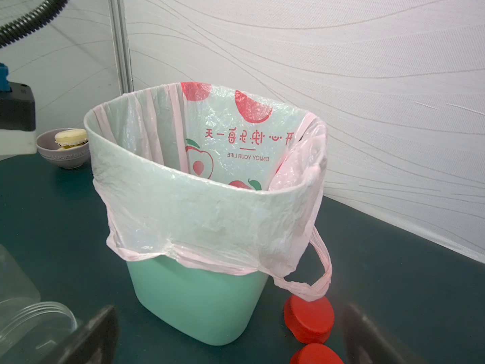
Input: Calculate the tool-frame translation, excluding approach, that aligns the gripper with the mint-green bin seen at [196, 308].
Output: Left: 37 millimeters, down: 147 millimeters.
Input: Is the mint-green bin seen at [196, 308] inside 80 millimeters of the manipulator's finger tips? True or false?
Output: False.
